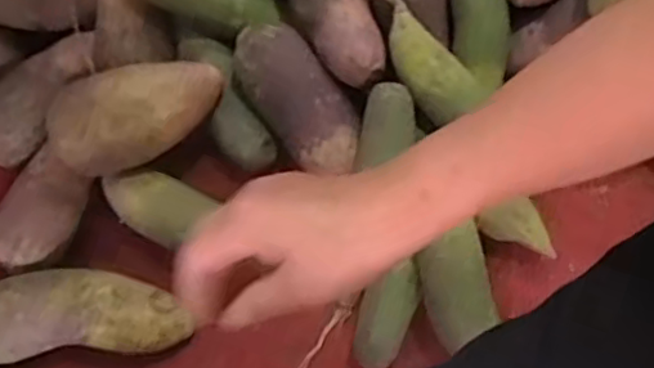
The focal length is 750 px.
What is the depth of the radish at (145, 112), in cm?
67.7
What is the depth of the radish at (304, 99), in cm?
72.1
